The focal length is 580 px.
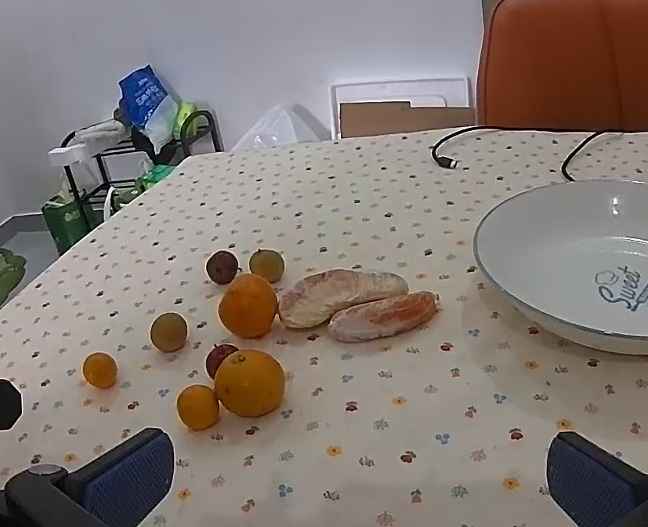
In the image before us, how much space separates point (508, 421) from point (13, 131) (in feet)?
9.212

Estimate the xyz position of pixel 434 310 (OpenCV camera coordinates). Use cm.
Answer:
(7.1, 3.0, 37.1)

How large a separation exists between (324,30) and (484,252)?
168.6 cm

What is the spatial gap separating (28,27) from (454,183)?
2345mm

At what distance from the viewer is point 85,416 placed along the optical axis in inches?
13.73

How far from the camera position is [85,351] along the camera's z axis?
0.416m

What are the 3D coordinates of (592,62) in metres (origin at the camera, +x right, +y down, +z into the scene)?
(0.377, -0.292, 0.738)

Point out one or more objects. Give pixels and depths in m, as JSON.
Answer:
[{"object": "blue-rimmed white bowl", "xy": [624, 264], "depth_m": 0.380}]

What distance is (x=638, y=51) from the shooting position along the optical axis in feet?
2.397

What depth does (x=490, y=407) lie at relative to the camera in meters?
0.298

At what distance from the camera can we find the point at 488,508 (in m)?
0.242

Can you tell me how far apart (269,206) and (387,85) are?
1.423 metres

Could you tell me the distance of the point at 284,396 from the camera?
335mm

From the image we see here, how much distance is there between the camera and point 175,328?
39.1cm

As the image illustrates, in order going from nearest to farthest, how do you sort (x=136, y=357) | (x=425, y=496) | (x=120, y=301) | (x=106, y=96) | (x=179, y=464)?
(x=425, y=496), (x=179, y=464), (x=136, y=357), (x=120, y=301), (x=106, y=96)

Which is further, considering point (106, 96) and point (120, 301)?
point (106, 96)

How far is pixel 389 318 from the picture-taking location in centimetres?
35.9

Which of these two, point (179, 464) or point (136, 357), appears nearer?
point (179, 464)
